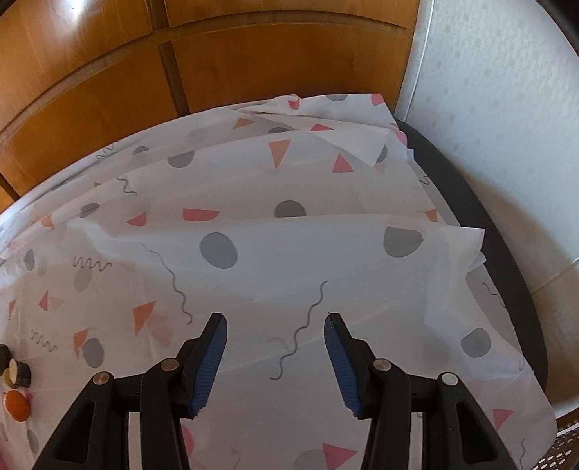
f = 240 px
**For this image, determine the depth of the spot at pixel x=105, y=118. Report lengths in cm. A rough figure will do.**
24

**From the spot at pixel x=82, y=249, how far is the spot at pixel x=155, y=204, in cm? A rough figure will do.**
11

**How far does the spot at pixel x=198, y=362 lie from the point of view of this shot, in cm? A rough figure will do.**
7

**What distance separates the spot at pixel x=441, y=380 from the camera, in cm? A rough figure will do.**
6

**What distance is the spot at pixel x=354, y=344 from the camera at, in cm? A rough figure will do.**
9

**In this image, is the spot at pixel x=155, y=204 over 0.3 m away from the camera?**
No

